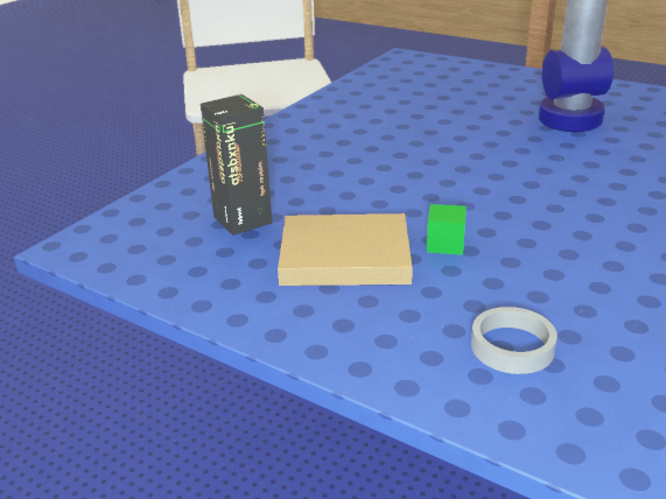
How far from the camera would you say the block @ x=446, y=229 is in cm? Reply in plain English.
Answer:
Roughly 104.6 cm.
Relative to the camera, is the box @ x=344, y=250 farther off than the spot at x=25, y=452?
Answer:
no
Hey, which is nearer the camera, the spot at x=542, y=30 or the spot at x=299, y=274? Reply in plain English.
Answer:
It's the spot at x=299, y=274.
Looking at this photo, what's the depth of the spot at x=436, y=210 in cm? Reply in plain English.
Answer:
107.0 cm, roughly.
What's the distance to the spot at x=357, y=230 from the camera position in cm? Reply in plain English.
Answer:
The depth is 107.3 cm.
distance camera the spot at x=336, y=224
In cm, please. Reply in plain English.
Answer:
The camera is 108.8 cm from the spot at x=336, y=224.
depth of the spot at x=386, y=236
In cm, please. Reply in plain English.
Answer:
It's 105.7 cm away.
